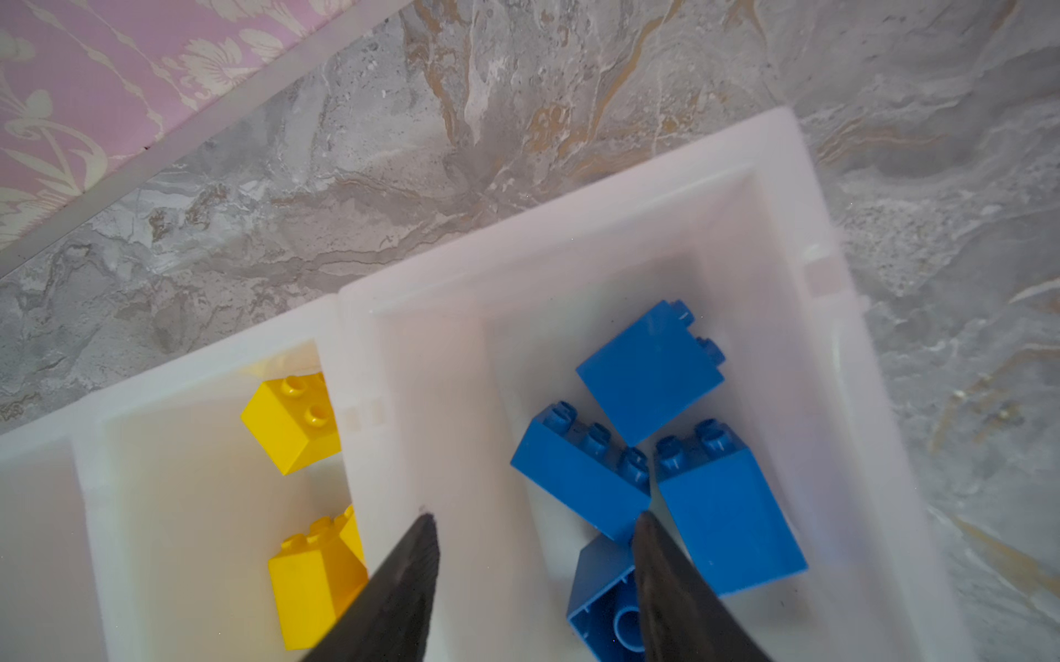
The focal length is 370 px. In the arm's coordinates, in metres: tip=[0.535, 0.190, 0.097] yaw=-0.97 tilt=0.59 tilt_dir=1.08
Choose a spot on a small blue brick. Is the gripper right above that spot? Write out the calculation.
Small blue brick: at (715, 492)
Spot straight below the gripper: (563, 479)
Gap right in the image ≈ 0.050 m
Gap up in the image ≈ 0.000 m
Image right, in the arm's axes = (cos(yaw), sin(yaw)) = (cos(-0.97), sin(-0.97)) = (0.565, -0.825)
Image up, in the arm's axes = (-sin(yaw), cos(yaw)) = (0.825, 0.565)
Move = gap right × image right + gap up × image up = 0.050 × (0.565, -0.825) + 0.000 × (0.825, 0.565) = (0.028, -0.041) m
Target = tip + move = (0.535, 0.190) + (0.028, -0.041) = (0.563, 0.149) m
Length of the move = √(0.028² + (-0.041)²) = 0.050 m
Lined up (within 0.02 m)? 0.050 ≥ 0.02, so no
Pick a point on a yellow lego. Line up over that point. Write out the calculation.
Yellow lego: at (289, 417)
Spot straight below the gripper: (563, 479)
Gap right in the image ≈ -0.106 m
Gap up in the image ≈ 0.018 m
Image right, in the arm's axes = (cos(yaw), sin(yaw)) = (cos(-0.97), sin(-0.97)) = (0.565, -0.825)
Image up, in the arm's axes = (-sin(yaw), cos(yaw)) = (0.825, 0.565)
Move = gap right × image right + gap up × image up = -0.106 × (0.565, -0.825) + 0.018 × (0.825, 0.565) = (-0.045, 0.098) m
Target = tip + move = (0.535, 0.190) + (-0.045, 0.098) = (0.490, 0.288) m
Length of the move = √((-0.045)² + 0.098²) = 0.108 m
Lined up before moving (within 0.02 m)? 0.108 ≥ 0.02, so no
